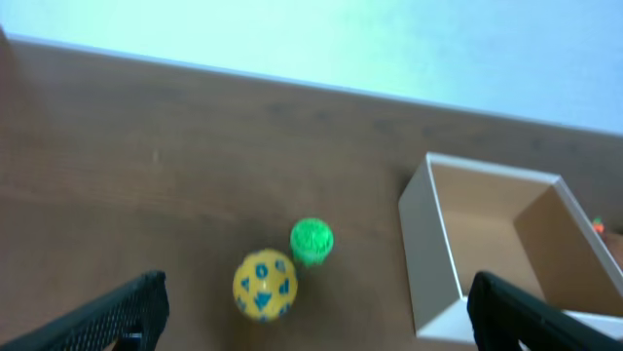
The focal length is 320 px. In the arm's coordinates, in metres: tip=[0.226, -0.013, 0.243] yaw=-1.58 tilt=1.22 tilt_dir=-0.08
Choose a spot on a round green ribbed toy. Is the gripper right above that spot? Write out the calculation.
Round green ribbed toy: at (312, 234)
Going straight down, the gripper lands: below the image
Gap right in the image ≈ 0.039 m
Gap up in the image ≈ 0.166 m
Image right, in the arm's axes = (cos(yaw), sin(yaw)) = (cos(-1.58), sin(-1.58)) = (-0.009, -1.000)
Image up, in the arm's axes = (-sin(yaw), cos(yaw)) = (1.000, -0.009)
Move = gap right × image right + gap up × image up = 0.039 × (-0.009, -1.000) + 0.166 × (1.000, -0.009) = (0.166, -0.040) m
Target = tip + move = (0.226, -0.013) + (0.166, -0.040) = (0.392, -0.053) m
Distance to move = √(0.166² + (-0.040)²) = 0.171 m
Lined up (within 0.02 m)? 0.171 ≥ 0.02, so no
